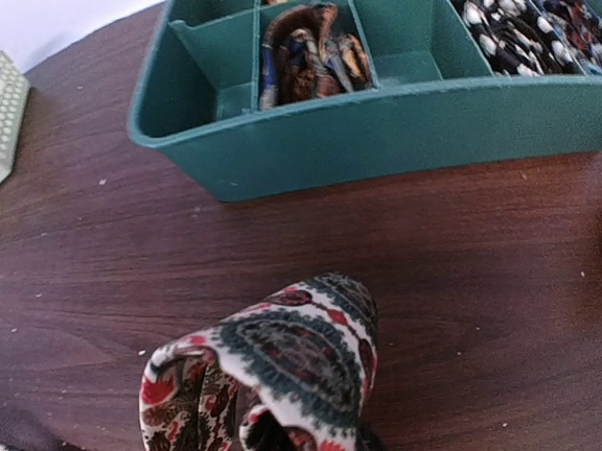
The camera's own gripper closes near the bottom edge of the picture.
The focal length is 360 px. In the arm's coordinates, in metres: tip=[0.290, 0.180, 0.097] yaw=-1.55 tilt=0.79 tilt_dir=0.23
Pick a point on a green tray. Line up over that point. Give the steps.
Green tray: at (438, 110)
Where the gripper would land: (320, 438)
Error right in the picture ≈ 0.053 m
Error up in the picture ≈ 0.123 m
Picture right, in the arm's axes = (cos(yaw), sin(yaw)) = (cos(-1.55), sin(-1.55)) = (0.021, -1.000)
Picture up, in the arm's axes = (-sin(yaw), cos(yaw)) = (1.000, 0.021)
Move = error right · picture right + error up · picture up = 0.053 · (0.021, -1.000) + 0.123 · (1.000, 0.021) = (0.124, -0.050) m
Target = tip + move = (0.290, 0.180) + (0.124, -0.050) = (0.414, 0.130) m
Length of the move = √(0.124² + (-0.050)²) = 0.134 m
Lined up to begin with (within 0.02 m)? 0.134 ≥ 0.02, so no
